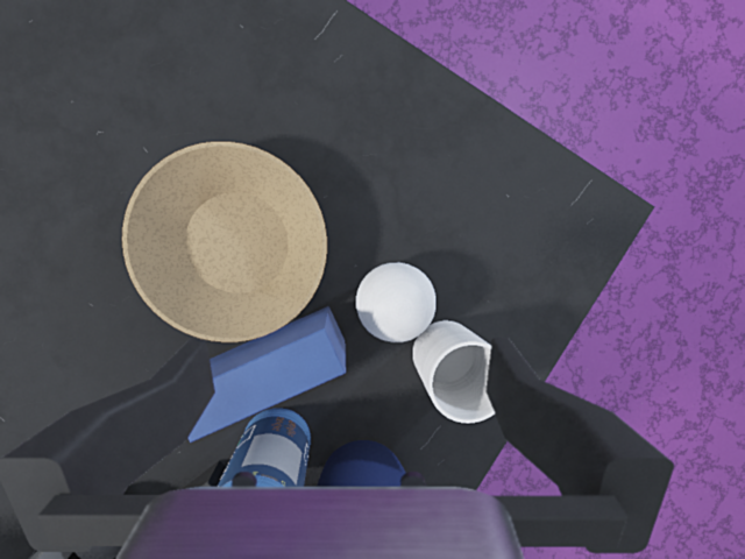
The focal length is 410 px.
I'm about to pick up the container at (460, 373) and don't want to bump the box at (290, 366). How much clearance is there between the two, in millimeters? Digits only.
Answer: 54
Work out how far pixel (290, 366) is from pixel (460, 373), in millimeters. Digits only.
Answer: 149
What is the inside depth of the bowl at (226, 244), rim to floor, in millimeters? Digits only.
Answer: 28
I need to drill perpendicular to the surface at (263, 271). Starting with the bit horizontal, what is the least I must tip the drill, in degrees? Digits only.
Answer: 90
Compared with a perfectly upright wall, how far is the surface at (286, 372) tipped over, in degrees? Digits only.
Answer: 90
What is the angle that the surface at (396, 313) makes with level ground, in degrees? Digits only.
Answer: 9
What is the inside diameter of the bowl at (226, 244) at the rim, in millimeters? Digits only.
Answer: 128
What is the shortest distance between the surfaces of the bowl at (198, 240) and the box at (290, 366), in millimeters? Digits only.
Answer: 5
